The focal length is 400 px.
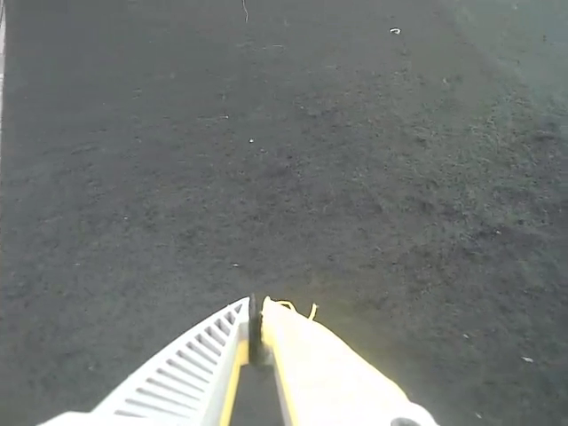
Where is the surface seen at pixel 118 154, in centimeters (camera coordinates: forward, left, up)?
(21.1, 8.2, 2.9)

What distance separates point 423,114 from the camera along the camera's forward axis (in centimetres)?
22.0

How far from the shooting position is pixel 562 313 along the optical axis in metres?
0.170

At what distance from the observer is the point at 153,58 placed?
24.2 centimetres

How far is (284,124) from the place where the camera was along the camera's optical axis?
0.220 meters

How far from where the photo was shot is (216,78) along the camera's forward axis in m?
0.235

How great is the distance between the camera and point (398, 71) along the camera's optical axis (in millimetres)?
236

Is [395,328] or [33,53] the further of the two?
[33,53]

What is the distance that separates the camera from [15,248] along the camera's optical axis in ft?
0.617

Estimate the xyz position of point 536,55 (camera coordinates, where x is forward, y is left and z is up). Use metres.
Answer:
(0.235, -0.153, 0.090)

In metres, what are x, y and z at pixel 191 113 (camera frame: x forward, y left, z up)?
(0.224, 0.047, 0.053)

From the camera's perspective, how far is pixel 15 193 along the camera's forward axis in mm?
201

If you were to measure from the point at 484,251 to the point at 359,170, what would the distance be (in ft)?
0.223

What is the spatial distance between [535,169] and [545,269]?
0.053 meters

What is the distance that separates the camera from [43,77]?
0.236m

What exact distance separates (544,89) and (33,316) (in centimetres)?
28.2

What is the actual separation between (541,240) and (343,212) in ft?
0.297

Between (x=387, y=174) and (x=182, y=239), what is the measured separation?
106mm

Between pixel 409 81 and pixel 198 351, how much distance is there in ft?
0.649
